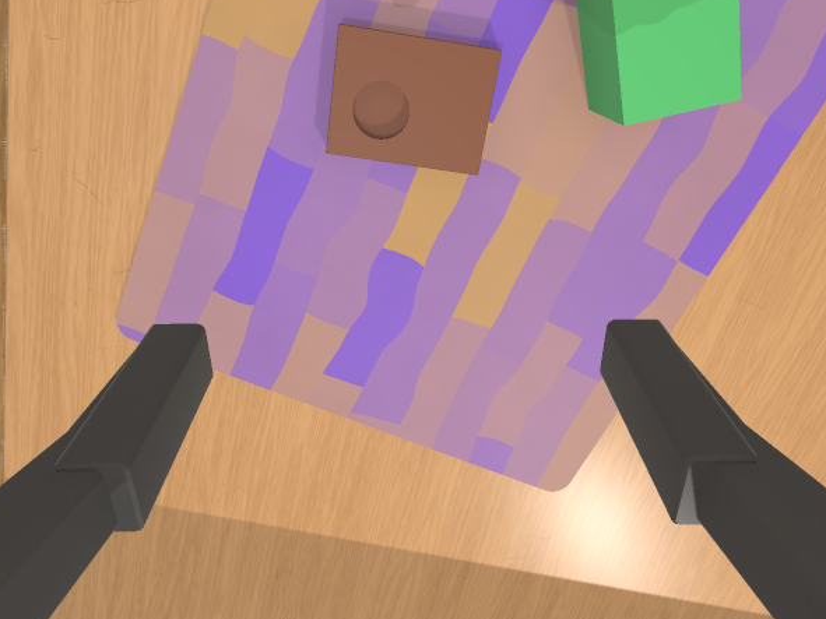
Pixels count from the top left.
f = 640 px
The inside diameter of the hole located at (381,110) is 30mm.
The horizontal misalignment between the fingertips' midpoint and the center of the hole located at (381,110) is 17mm.
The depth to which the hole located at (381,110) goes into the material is 6mm.
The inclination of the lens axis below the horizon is 66°.
